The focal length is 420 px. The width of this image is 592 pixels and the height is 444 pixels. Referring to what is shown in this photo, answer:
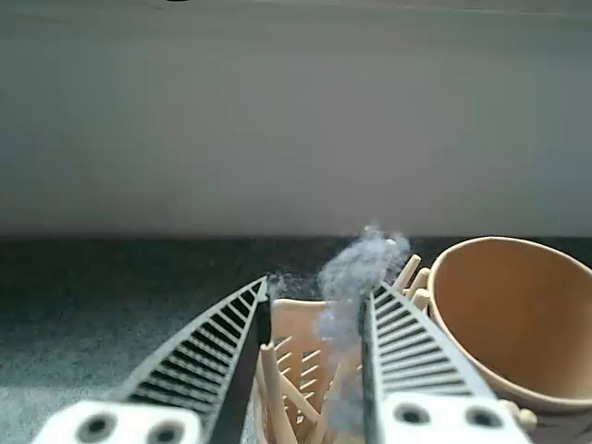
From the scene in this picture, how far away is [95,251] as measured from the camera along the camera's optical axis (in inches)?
17.48

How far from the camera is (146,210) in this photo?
44.1cm

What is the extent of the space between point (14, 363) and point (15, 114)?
0.699 ft

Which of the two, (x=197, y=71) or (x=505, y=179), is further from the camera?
(x=505, y=179)

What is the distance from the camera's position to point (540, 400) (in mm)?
134

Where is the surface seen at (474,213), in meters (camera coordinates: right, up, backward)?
(0.193, 0.010, -0.452)

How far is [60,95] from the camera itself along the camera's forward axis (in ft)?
1.175

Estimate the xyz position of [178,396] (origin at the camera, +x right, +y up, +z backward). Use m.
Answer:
(-0.023, -0.035, -0.083)

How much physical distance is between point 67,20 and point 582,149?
46.1 cm

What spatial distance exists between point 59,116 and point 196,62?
13.5 centimetres

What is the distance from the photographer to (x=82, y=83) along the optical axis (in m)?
0.352

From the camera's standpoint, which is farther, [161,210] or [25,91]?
[161,210]

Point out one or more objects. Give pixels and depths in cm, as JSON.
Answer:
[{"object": "cups", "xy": [508, 314], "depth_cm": 20.2}]

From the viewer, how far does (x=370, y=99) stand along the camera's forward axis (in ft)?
1.183

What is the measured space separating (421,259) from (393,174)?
0.325 ft

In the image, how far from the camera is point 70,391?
32.7 cm

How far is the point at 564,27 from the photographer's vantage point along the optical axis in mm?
318

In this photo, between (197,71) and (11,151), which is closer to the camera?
(197,71)
